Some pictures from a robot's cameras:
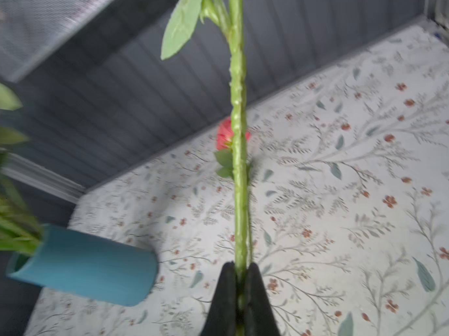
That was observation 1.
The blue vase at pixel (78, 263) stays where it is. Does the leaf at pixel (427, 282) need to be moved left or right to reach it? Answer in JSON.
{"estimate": "left"}

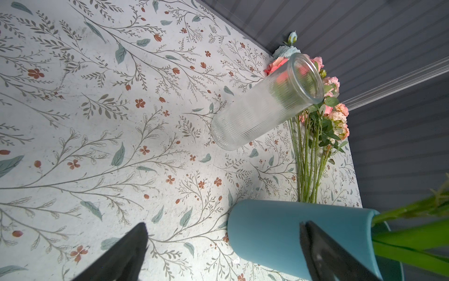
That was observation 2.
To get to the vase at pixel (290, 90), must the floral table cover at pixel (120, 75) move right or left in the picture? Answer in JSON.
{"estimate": "right"}

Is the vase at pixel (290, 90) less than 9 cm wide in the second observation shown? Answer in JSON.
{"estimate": true}

